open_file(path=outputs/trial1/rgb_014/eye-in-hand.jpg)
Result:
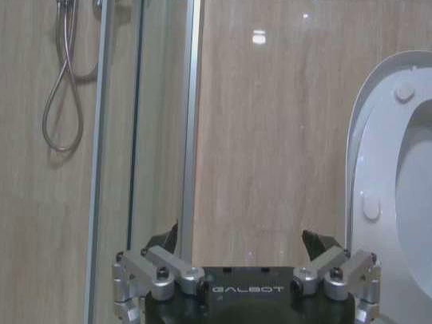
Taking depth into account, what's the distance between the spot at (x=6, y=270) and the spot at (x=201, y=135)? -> 77 cm.
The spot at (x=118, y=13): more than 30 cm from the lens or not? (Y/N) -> Y.
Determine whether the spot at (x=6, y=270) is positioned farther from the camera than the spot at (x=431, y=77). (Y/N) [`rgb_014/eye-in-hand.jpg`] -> Y.
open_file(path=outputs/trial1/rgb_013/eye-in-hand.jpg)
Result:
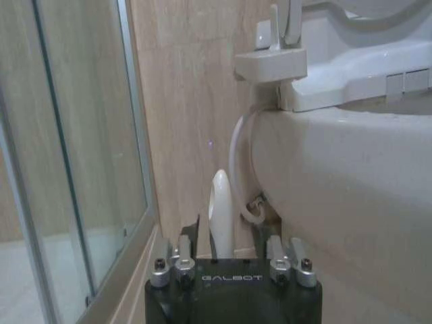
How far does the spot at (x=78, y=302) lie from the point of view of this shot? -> 41 cm.
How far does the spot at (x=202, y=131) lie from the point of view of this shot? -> 72 cm.
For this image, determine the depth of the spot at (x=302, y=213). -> 34 cm.
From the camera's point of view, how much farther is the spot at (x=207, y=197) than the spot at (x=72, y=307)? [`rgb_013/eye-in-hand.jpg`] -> 35 cm.
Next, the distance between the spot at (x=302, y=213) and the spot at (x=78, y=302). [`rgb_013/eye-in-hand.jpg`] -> 42 cm.
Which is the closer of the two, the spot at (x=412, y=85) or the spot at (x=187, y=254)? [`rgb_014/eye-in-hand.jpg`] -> The spot at (x=412, y=85).
